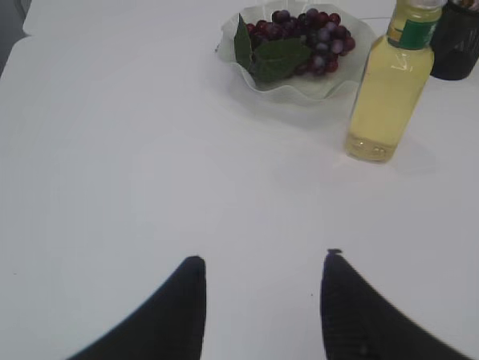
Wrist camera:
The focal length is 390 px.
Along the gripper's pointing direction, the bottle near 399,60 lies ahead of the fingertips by 28 cm.
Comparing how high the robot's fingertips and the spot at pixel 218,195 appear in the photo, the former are lower.
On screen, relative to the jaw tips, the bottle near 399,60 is higher.
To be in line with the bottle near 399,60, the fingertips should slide 13 cm to the right.
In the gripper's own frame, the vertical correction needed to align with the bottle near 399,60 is 4 cm up.
